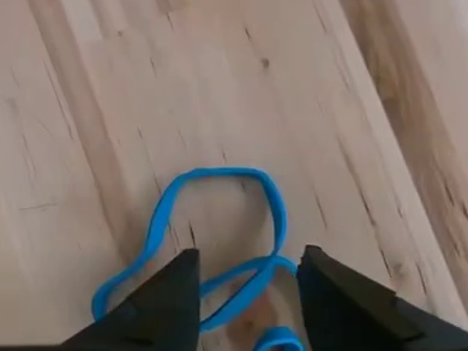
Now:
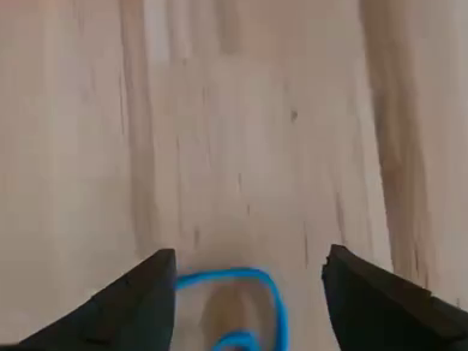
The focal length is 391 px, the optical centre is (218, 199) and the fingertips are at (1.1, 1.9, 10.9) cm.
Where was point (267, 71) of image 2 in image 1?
[221, 21]
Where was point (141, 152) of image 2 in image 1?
[97, 151]
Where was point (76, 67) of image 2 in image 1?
out of view
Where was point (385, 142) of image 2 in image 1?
[376, 63]
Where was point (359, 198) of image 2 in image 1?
[364, 135]
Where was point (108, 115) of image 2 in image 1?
[46, 120]
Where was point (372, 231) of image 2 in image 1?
[387, 165]
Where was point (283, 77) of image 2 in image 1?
[242, 23]
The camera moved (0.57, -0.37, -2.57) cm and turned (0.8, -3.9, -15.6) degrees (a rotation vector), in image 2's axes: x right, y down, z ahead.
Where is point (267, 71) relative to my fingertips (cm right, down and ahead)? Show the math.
In image 1: (221, 21)
Lens distortion: small
Corrected for the turn = (221, 21) rotated by (-0.8, 3.9, 15.6) degrees = (294, 37)
Shift in y = 37 - 71 = -34 px
Pixels from centre = 37 - 199 = -162 px
Depth = (focal length * move down - pixels from centre * move ahead) / shift = (391 * (-0.37) - (-162) * (-2.57)) / (-34) = (-144.67 - 416.34) / (-34) = -561.01 / (-34) = 16.5 cm
Right of the camera = (x - centre x) * depth / focal length = (267 - 218) * 16.5 / 391 = 2.1 cm
Down from the camera = (y - centre y) * depth / focal length = (71 - 199) * 16.5 / 391 = -5.4 cm
From the fingertips = (right, down, depth) - fingertips = (2.1, -5.4, 16.5) - (1.1, 1.9, 10.9) = (1.0, -7.3, 5.6) cm
Between the fingers? no
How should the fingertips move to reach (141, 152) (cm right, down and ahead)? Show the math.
In image 1: (97, 151)
Lens distortion: small
Corrected for the turn = (97, 151) rotated by (-0.8, 3.9, 15.6) degrees = (142, 131)
Shift in y = 131 - 152 = -21 px
Pixels from centre = 131 - 199 = -68 px
Depth = (focal length * move down - pixels from centre * move ahead) / shift = (391 * (-0.37) - (-68) * (-2.57)) / (-21) = (-144.67 - 174.76) / (-21) = -319.43 / (-21) = 15.2 cm
Right of the camera = (x - centre x) * depth / focal length = (141 - 218) * 15.2 / 391 = -3.0 cm
Down from the camera = (y - centre y) * depth / focal length = (152 - 199) * 15.2 / 391 = -1.8 cm
From the fingertips = (right, down, depth) - fingertips = (-3.0, -1.8, 15.2) - (1.1, 1.9, 10.9) = (-4.1, -3.7, 4.3) cm
Between the fingers? no
